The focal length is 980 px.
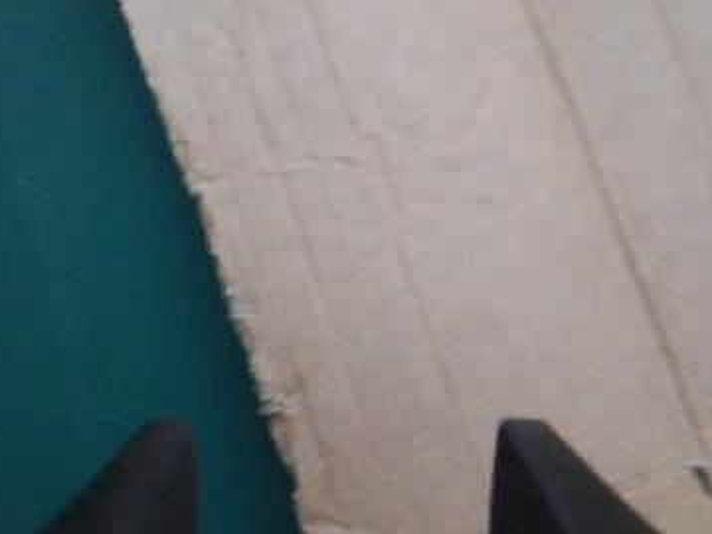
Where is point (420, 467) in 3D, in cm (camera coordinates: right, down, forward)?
(1.6, 5.1, 25.3)

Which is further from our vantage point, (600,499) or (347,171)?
(347,171)

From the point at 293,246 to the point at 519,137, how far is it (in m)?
0.067

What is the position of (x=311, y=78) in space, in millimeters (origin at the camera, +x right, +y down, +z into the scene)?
(-12, -52, 269)

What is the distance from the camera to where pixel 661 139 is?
0.259 meters

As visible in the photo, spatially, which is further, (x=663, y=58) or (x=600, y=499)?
(x=663, y=58)

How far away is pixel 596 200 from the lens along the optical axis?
0.854 feet

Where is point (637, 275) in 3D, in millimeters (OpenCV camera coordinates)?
(74, 2, 258)

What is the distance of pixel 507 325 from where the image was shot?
25.7 cm

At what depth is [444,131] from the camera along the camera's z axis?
0.867ft

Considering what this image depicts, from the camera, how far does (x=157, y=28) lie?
276mm

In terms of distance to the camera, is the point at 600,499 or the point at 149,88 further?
the point at 149,88

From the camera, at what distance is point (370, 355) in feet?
0.845

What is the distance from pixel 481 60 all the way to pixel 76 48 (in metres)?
0.119

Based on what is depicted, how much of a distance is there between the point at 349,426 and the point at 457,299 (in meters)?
0.044

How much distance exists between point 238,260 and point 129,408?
0.058m

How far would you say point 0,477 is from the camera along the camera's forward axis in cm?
29.2

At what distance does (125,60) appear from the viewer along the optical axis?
0.283 meters

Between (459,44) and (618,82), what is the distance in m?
0.043

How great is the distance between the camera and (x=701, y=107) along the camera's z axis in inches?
10.14
